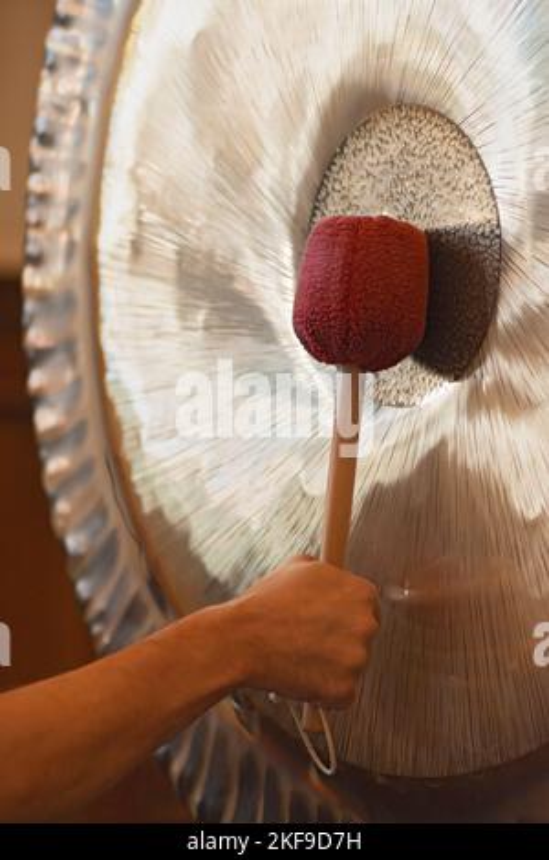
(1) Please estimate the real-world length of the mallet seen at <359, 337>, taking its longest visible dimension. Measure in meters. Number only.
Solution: 0.383
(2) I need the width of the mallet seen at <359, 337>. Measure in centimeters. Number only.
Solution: 8.1
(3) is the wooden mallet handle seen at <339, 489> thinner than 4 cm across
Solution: Yes.
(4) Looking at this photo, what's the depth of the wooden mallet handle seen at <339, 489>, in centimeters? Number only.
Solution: 156.6
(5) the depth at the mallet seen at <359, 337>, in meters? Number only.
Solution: 1.500
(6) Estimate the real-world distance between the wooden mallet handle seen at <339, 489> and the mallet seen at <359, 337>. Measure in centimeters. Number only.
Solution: 12.6
